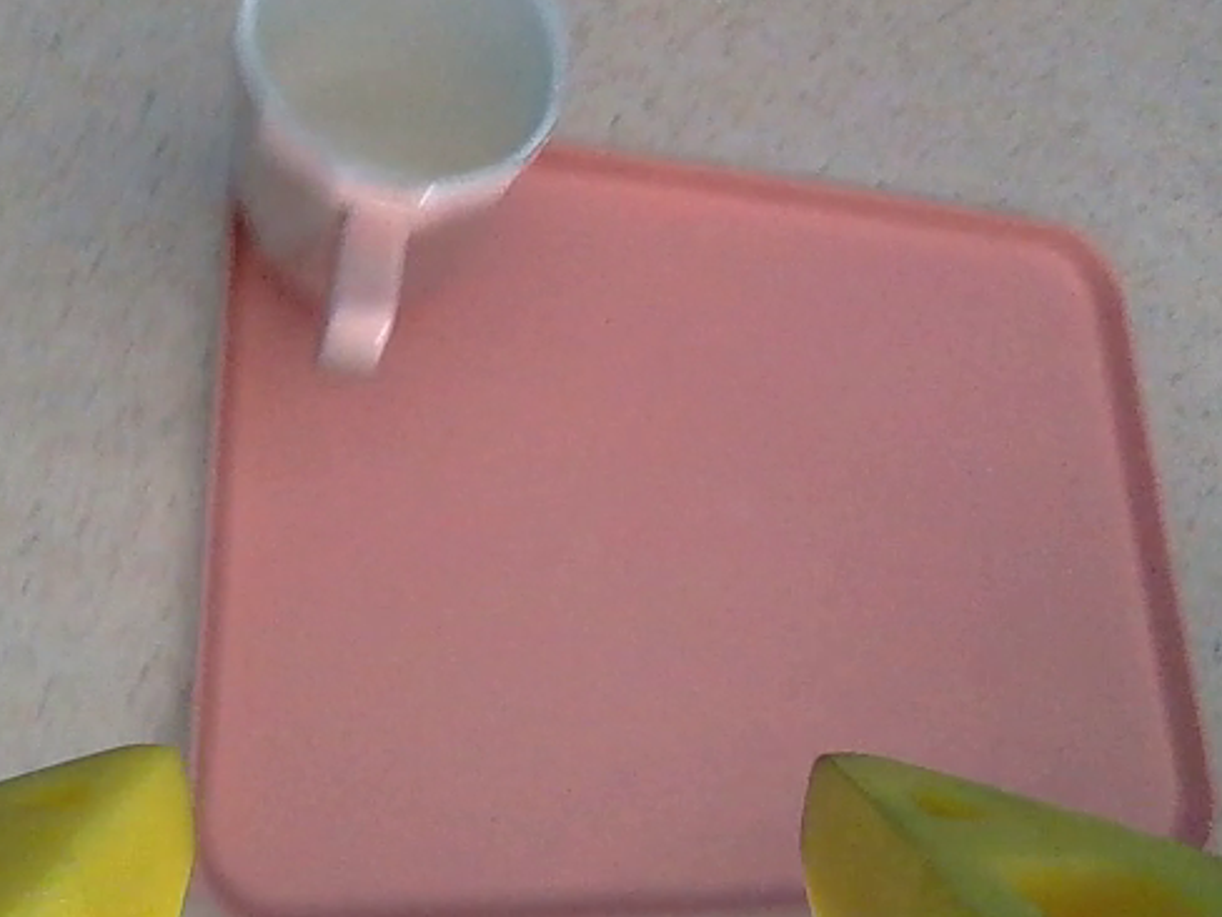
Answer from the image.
Prompt: The mug is how far from the camera in centimetres?
Response: It's 26.2 cm away.

Prompt: the pink tray at <682, 575> how wide
Measure in centimetres.
Response: Something like 27.0 cm.

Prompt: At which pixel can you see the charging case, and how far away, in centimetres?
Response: I don't see the charging case anywhere in the frame.

